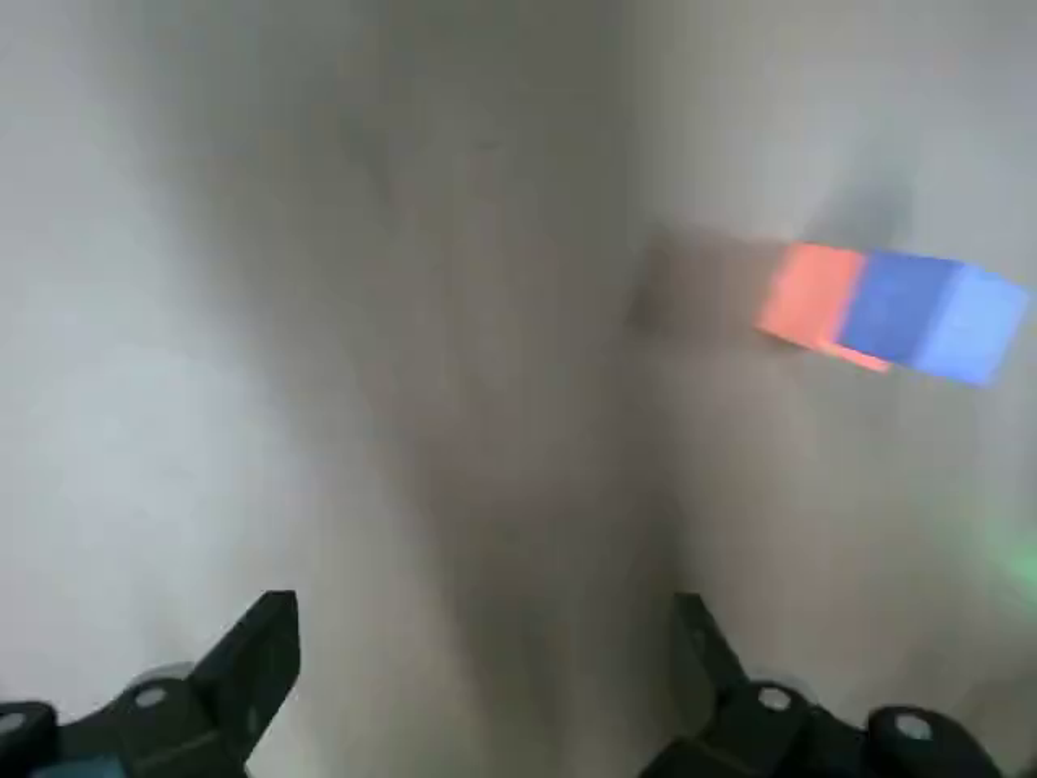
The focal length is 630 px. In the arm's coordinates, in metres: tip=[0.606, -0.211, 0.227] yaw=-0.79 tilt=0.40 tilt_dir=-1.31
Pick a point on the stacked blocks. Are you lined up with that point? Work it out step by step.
Stacked blocks: pixel (893, 308)
Spot straight below the gripper: (373, 367)
Offset right in the image ≈ 0.277 m
Offset up in the image ≈ 0.032 m
Image right, in the arm's axes = (cos(yaw), sin(yaw)) = (cos(-0.79), sin(-0.79)) = (0.704, -0.710)
Image up, in the arm's axes = (-sin(yaw), cos(yaw)) = (0.710, 0.704)
Move = offset right × image right + offset up × image up = 0.277 × (0.704, -0.710) + 0.032 × (0.710, 0.704) = (0.218, -0.174) m
Goal = tip + move = (0.606, -0.211) + (0.218, -0.174) = (0.824, -0.385) m
Distance to move = √(0.218² + (-0.174)²) = 0.279 m
Lined up (within 0.02 m)? 0.279 ≥ 0.02, so no
